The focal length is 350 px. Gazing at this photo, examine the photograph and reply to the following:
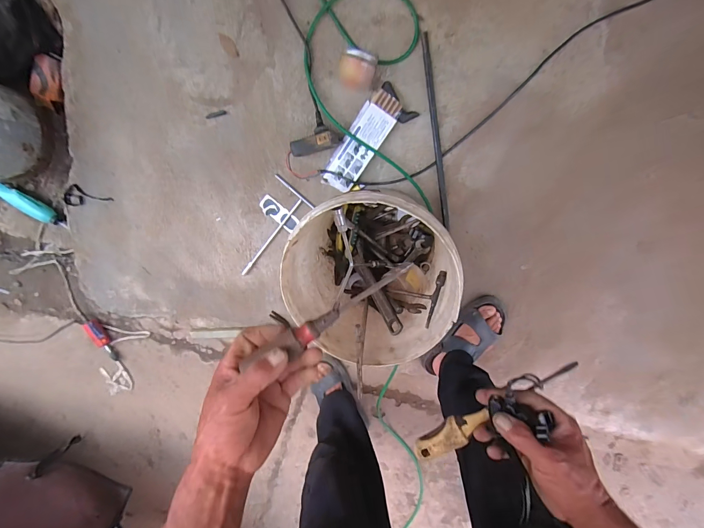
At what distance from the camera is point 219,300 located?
1.084m

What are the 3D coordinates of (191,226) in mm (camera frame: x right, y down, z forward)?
(-457, -106, 1009)

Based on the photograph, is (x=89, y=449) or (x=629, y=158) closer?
(x=629, y=158)

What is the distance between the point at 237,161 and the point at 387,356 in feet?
2.120

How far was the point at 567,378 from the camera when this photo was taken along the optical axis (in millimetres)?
1034

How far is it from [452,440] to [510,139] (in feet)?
2.305

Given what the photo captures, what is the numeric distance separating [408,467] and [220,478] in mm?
1015

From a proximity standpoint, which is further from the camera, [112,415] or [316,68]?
[112,415]

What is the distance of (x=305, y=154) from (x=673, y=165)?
0.884 m

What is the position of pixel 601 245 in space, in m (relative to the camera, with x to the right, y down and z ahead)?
(0.647, -0.048, 0.919)

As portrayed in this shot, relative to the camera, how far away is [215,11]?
85.6cm

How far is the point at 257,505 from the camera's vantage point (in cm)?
119.9

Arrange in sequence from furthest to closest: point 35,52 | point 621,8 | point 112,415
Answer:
1. point 112,415
2. point 35,52
3. point 621,8

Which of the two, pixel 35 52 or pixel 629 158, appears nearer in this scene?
pixel 629 158

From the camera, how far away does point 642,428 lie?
106.6cm

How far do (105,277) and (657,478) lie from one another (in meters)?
1.835

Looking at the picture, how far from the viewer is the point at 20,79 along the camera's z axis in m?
1.071

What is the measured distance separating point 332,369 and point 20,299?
1.095m

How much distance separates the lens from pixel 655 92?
2.579ft

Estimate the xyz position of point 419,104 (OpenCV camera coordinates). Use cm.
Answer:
(16.3, -38.4, 85.4)

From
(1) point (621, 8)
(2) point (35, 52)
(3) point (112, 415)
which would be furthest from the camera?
(3) point (112, 415)

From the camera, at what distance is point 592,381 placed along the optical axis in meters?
1.031

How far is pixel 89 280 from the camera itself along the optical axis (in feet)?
3.738
